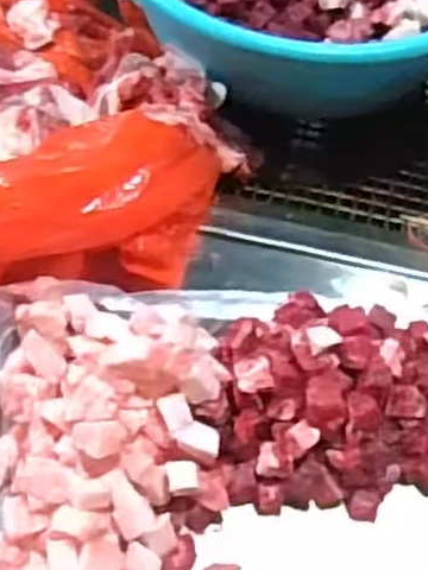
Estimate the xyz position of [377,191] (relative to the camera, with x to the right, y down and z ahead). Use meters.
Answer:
(0.109, -0.062, 0.549)

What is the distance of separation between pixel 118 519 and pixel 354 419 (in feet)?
0.390

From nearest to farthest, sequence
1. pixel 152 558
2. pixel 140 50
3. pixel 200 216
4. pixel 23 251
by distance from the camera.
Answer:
pixel 152 558
pixel 23 251
pixel 200 216
pixel 140 50

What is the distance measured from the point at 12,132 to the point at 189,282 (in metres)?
0.133

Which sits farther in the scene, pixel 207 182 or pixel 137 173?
pixel 207 182

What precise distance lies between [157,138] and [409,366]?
187 millimetres

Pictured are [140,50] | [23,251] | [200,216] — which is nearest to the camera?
[23,251]

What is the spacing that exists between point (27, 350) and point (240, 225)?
0.498 feet

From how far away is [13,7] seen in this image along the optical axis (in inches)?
23.25

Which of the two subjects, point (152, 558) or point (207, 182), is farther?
point (207, 182)

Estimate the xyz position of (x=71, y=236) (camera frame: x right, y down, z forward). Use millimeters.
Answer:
(-74, -26, 444)

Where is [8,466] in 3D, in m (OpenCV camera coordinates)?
(-0.097, 0.085, 0.407)

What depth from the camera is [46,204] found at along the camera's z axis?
0.431 meters

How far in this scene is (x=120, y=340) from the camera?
0.413 meters

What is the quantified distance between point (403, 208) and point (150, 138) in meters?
0.177

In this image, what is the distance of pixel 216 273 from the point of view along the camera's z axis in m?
0.501

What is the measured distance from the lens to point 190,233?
0.496 m

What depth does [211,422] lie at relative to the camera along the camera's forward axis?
0.411 metres

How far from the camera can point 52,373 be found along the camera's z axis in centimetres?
43.0

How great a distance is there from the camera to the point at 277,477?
40.5 cm

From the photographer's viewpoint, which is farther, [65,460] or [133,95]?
[133,95]

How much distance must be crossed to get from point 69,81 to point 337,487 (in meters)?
0.320

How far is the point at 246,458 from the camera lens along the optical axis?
411mm
